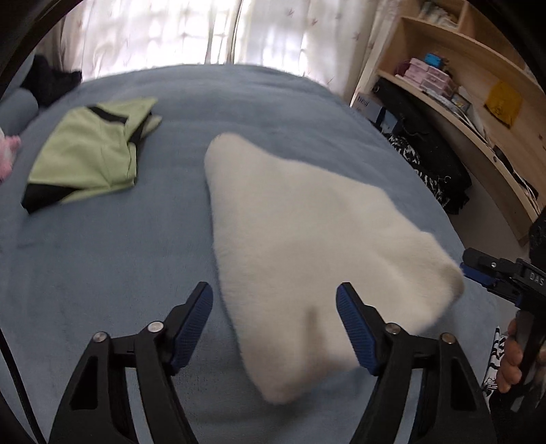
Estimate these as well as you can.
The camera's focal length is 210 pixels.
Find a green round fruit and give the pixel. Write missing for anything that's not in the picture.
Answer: missing
